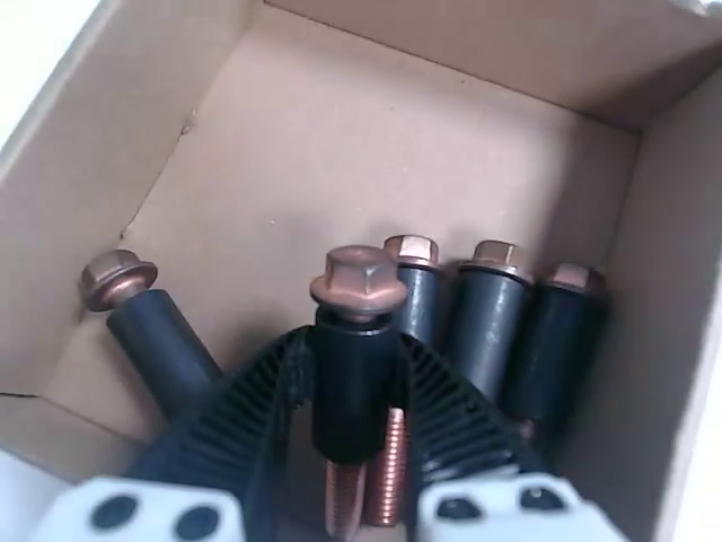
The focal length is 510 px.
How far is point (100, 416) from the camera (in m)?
0.163
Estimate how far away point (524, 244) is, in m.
0.178
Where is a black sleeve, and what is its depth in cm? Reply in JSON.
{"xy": [352, 395], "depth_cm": 12.1}
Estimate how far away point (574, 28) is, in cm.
16.0
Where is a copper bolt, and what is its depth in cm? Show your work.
Pixel: (358, 279)
Edge pixels: (326, 261), (398, 306)
Apparent size = sqrt((398 - 326)^2 + (306 - 261)^2) = 85 px
True size: about 2.0 cm
Depth = focal length * true size / apparent size = 510 * 2.0 / 85 = 12.0 cm
